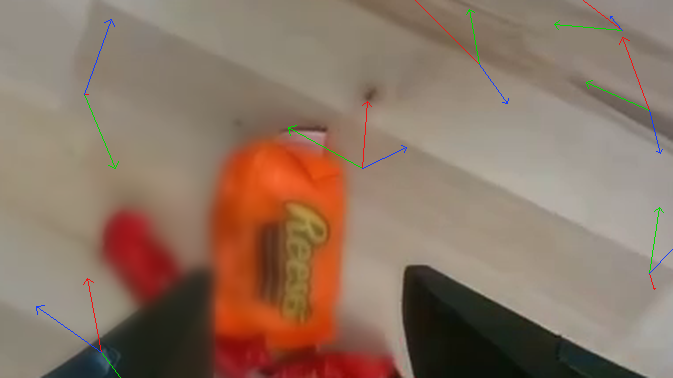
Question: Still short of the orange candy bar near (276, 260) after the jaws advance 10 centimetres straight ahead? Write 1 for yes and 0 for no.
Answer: 0

